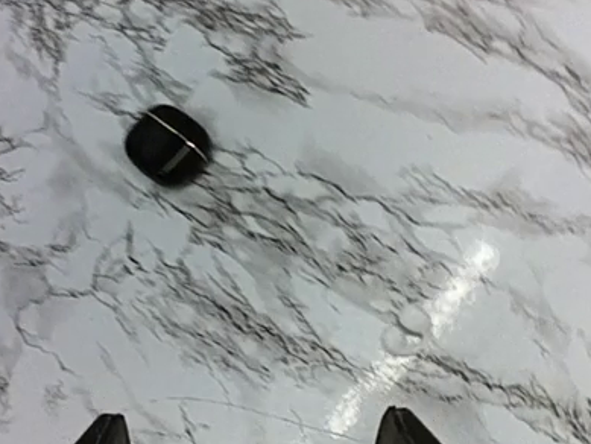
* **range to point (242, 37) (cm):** 35
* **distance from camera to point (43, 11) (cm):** 40
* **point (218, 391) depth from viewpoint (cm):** 27
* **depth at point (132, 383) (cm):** 28
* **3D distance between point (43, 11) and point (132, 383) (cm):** 33
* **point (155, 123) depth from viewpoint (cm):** 31
